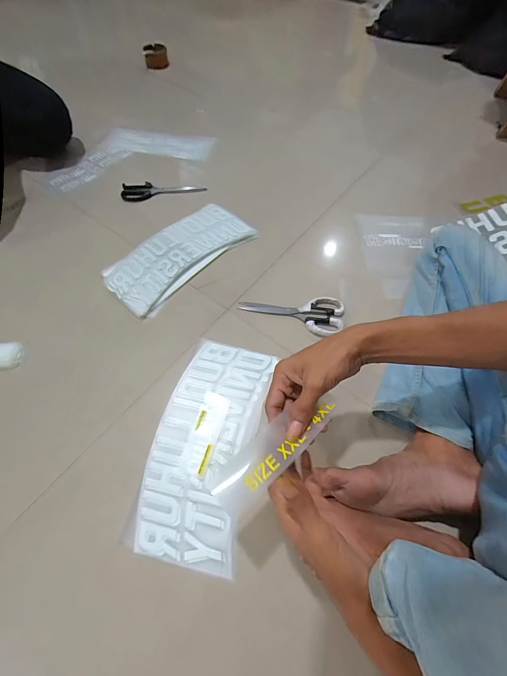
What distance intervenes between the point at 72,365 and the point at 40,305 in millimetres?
225

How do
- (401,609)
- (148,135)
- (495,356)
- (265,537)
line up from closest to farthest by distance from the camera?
(401,609) → (495,356) → (265,537) → (148,135)

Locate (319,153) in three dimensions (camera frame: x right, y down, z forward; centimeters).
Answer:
(28.5, -79.1, 130.0)

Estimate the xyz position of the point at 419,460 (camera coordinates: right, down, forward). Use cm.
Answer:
(22.3, 16.5, 40.6)

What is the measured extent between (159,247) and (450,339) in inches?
21.87

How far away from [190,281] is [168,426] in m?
0.284

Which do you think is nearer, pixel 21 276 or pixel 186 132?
pixel 21 276

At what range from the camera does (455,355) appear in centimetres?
33.3

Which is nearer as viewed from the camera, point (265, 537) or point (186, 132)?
point (265, 537)

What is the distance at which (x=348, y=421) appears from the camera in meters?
0.488

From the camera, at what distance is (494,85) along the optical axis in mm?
1171

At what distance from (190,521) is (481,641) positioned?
344mm

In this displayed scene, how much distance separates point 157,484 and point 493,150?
4.171ft

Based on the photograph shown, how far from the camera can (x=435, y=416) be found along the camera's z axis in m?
0.444

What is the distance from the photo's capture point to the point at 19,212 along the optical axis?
73.8cm

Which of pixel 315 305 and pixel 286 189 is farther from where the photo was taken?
pixel 286 189

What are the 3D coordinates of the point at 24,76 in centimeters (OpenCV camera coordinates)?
(-57.8, -66.1, 76.5)

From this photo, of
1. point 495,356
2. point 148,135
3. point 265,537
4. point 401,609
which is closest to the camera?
point 401,609

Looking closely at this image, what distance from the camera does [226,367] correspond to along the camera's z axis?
523 millimetres

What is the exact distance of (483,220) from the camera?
2.323ft

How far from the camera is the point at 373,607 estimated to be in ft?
0.819

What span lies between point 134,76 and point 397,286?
4.185 ft

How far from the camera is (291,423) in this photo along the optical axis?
0.319 m
